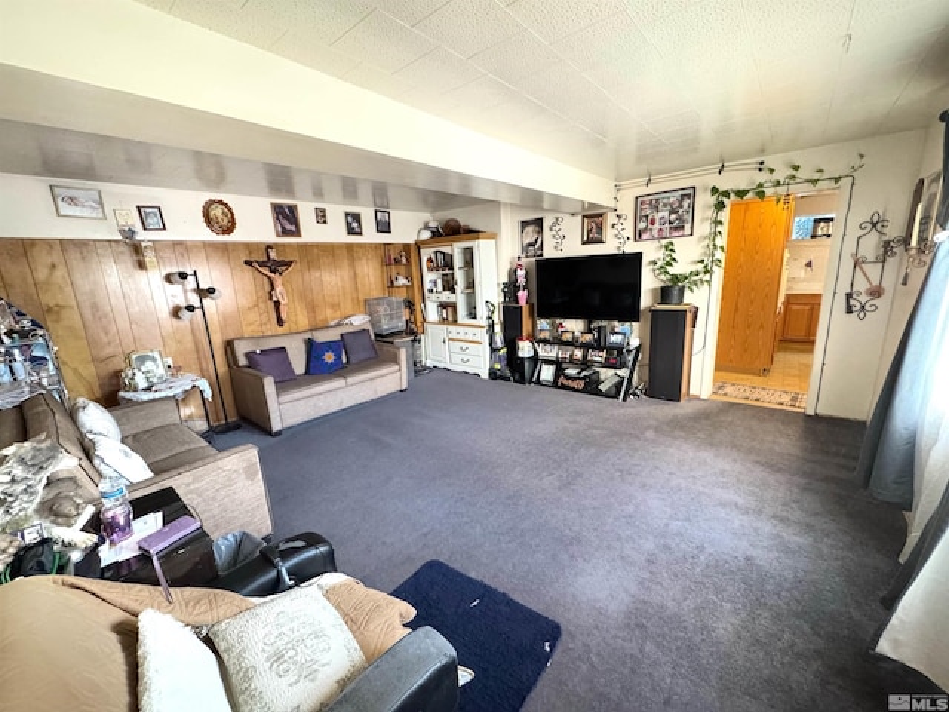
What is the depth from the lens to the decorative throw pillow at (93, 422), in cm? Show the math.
Edges: (75, 399), (121, 441)
Actual size parallel to the image plane ≈ 35.2 cm
Apparent size = √((121 − 75)² + (441 − 399)²) = 62 px
Focal length ≈ 380 px
Depth = focal length × actual size ÷ apparent size = 380 × 35.2 ÷ 62 = 215.7 cm
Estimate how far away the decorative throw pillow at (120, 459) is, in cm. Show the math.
Edges: (91, 451), (153, 474)
Actual size parallel to the image plane ≈ 30.8 cm
Apparent size = √((153 − 91)² + (474 − 451)²) = 66 px
Depth = focal length × actual size ÷ apparent size = 380 × 30.8 ÷ 66 = 177.3 cm
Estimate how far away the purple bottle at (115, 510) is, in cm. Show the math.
Edges: (114, 476), (117, 544)
Actual size parallel to the image plane ≈ 23.8 cm
Apparent size = √((117 − 114)² + (544 − 476)²) = 68 px
Depth = focal length × actual size ÷ apparent size = 380 × 23.8 ÷ 68 = 133.0 cm
